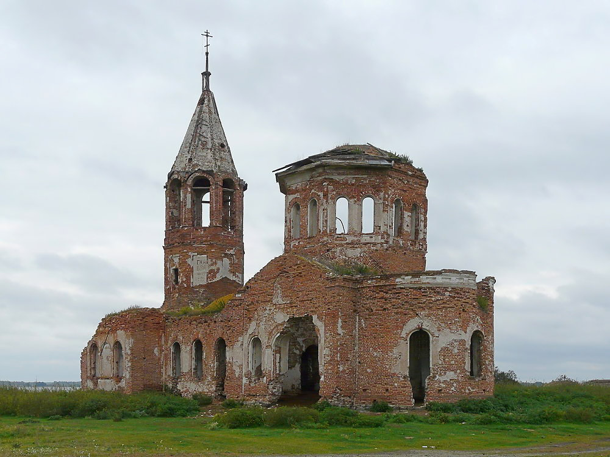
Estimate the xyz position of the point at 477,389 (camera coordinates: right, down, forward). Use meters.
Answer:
(5.05, 4.71, 23.84)

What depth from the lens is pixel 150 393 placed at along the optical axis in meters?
31.0

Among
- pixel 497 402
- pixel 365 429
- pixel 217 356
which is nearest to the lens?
pixel 365 429

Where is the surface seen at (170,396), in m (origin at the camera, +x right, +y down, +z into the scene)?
(-4.71, 5.90, 28.48)

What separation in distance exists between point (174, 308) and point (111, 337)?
2909 mm

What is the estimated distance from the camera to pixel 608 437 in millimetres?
19062

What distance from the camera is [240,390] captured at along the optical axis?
1092 inches

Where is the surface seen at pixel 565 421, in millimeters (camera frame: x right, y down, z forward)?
(6875, 5102, 21516)

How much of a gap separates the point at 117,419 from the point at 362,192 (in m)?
11.2

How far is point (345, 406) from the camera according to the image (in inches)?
946

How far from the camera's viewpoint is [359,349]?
80.5ft

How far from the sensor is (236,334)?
93.2 feet

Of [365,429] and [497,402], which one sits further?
[497,402]

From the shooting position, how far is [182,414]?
25.4 meters

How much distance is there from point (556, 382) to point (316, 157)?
13.9m

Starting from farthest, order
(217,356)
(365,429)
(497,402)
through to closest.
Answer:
1. (217,356)
2. (497,402)
3. (365,429)

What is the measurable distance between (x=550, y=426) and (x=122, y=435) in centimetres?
1051

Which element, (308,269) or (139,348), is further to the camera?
(139,348)

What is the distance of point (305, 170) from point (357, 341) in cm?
722

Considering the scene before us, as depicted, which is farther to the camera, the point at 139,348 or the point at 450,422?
the point at 139,348

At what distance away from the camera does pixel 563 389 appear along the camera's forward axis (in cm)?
2798

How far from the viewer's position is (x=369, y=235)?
28.1m

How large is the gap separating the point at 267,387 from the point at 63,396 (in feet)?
23.4
